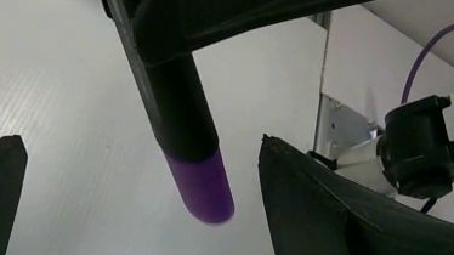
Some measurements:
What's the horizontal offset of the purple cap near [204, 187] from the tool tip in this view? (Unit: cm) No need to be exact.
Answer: 2 cm right
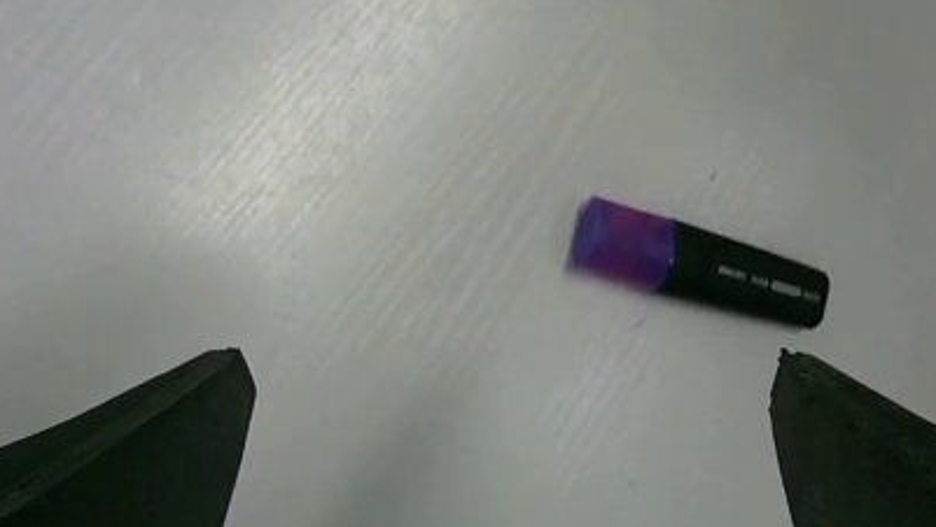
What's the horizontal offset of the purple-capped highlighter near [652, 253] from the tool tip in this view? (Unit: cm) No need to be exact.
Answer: 5 cm right
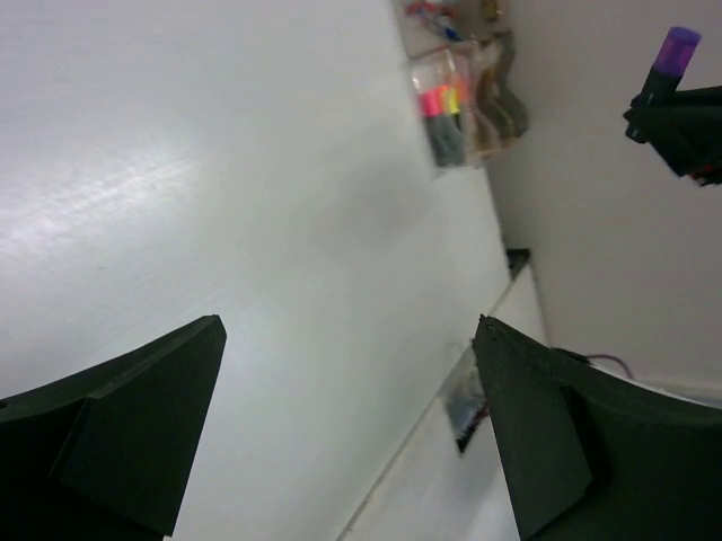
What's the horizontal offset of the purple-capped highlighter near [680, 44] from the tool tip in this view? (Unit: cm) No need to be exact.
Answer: 27 cm right
